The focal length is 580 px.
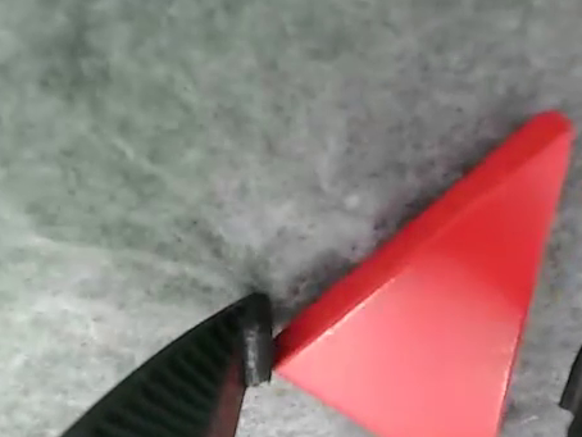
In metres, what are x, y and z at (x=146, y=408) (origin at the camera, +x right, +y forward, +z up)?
(-0.023, 0.092, -0.030)

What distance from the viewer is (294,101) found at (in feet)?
0.308

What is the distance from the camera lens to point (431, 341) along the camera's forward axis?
0.108 metres

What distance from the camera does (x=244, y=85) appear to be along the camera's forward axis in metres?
0.092

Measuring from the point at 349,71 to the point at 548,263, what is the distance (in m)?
0.058

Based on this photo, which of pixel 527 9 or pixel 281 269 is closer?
pixel 527 9

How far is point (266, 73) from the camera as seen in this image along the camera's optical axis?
91mm

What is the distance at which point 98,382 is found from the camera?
12.8 centimetres

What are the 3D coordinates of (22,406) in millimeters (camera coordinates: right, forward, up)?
(-60, 131, -42)

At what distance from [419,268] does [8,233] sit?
73mm

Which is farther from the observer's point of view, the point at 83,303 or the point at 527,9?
the point at 83,303

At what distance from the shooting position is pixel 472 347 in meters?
0.109

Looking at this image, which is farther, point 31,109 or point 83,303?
point 83,303

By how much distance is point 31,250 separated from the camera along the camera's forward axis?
0.354 feet

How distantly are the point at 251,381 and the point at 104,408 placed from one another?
0.097 feet

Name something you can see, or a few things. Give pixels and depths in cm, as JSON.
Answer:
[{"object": "red triangle", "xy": [442, 329], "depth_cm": 10.7}]

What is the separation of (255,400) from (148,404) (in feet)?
0.149

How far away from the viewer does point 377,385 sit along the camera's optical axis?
114 mm
